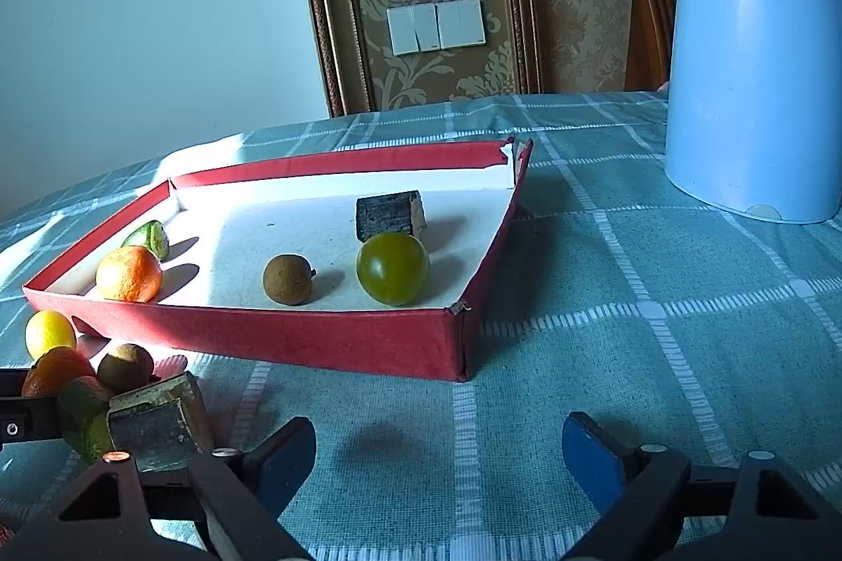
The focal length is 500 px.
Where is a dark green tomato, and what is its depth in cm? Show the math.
Position in the image: (391, 262)
Endpoints: (358, 253), (425, 281)
Size in the image = sqrt((425 - 358)^2 + (281 - 253)^2) = 73 px
True size: about 3.4 cm
Distance = focal length * true size / size in the image = 500 * 3.4 / 73 = 23.3 cm
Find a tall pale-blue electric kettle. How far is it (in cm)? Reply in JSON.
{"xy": [769, 115], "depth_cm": 24.4}
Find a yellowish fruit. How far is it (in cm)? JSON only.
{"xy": [49, 330], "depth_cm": 21.9}
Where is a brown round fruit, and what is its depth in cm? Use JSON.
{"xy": [288, 274], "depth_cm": 23.9}
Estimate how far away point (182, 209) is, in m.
0.408
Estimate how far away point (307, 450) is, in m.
0.125
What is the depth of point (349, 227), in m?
0.317
